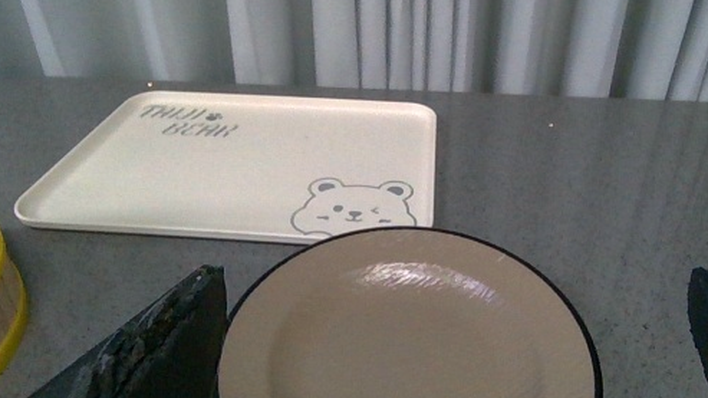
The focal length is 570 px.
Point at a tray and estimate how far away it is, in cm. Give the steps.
Pixel: (210, 171)
Opposite edges: (63, 158), (434, 177)
Size in the image = √((434 - 63)² + (177 - 158)²) = 371 px
Actual size ≈ 37.7 cm
Distance = focal length × actual size / size in the image = 570 × 37.7 / 371 = 57.9 cm
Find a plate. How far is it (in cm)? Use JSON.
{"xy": [405, 372], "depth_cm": 36.0}
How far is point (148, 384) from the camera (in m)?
0.074
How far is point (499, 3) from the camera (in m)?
0.713
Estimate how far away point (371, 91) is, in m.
0.752
